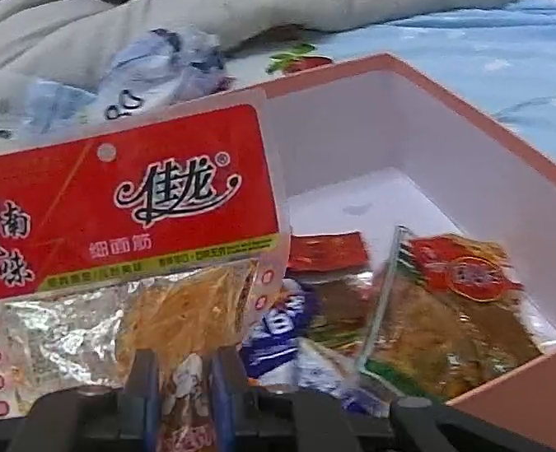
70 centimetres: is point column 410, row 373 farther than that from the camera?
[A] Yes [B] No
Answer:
B
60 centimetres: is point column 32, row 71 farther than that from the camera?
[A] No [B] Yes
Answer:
B
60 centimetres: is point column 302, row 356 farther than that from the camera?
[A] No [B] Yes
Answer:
A
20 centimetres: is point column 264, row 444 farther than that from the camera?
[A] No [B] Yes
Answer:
A
